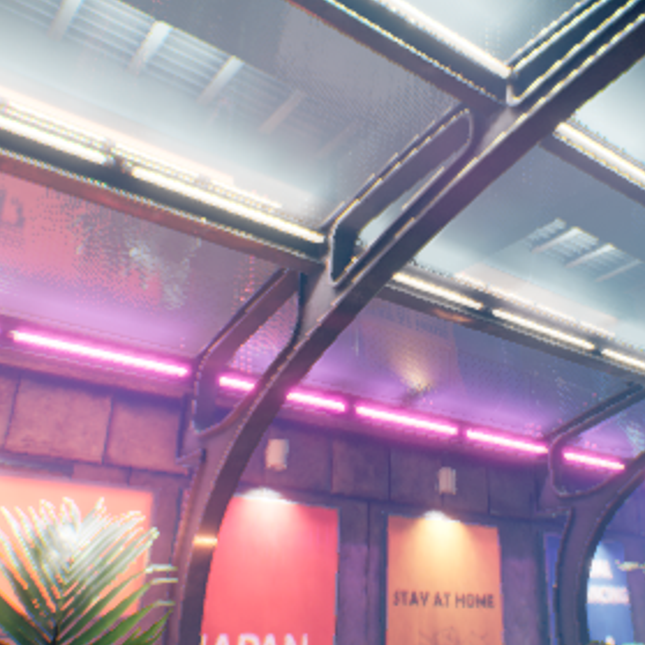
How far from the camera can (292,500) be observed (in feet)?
38.4

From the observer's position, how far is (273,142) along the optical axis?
2031 cm

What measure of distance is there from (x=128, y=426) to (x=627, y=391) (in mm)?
8324

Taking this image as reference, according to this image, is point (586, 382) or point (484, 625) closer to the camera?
point (484, 625)

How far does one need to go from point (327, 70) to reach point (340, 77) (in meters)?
0.35

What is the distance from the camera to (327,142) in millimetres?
20751

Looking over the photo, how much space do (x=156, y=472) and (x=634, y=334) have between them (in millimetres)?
21998

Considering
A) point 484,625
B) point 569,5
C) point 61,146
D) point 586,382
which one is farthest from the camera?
point 586,382

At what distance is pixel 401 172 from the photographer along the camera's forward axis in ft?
24.2

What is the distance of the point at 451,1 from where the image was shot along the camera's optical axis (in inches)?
632

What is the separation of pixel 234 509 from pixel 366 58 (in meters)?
9.69

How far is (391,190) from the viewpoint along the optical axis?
7.63m

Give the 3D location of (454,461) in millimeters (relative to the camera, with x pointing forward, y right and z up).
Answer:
(13844, 2581, -2637)

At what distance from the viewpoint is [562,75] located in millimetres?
5688

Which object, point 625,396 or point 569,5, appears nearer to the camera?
point 625,396

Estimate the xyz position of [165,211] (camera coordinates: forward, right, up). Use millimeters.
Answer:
(7436, -1447, 1071)

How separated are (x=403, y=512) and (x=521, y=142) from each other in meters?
8.38

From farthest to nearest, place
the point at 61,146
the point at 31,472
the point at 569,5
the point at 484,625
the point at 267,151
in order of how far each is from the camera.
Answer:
the point at 267,151 > the point at 569,5 > the point at 484,625 > the point at 31,472 > the point at 61,146

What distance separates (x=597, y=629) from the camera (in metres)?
14.3

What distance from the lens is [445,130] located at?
22.3 ft

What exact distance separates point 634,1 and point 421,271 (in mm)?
4449

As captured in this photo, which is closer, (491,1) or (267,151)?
(491,1)

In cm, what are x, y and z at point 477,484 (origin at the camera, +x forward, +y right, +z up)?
(1397, 306, -312)
